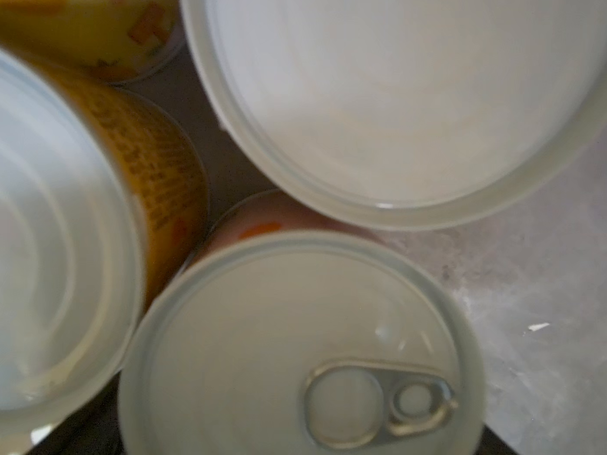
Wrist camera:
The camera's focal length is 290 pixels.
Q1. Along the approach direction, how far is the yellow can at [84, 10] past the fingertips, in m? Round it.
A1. 0.01 m.

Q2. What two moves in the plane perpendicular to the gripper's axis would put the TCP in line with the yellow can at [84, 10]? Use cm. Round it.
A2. 4 cm left and 10 cm up.

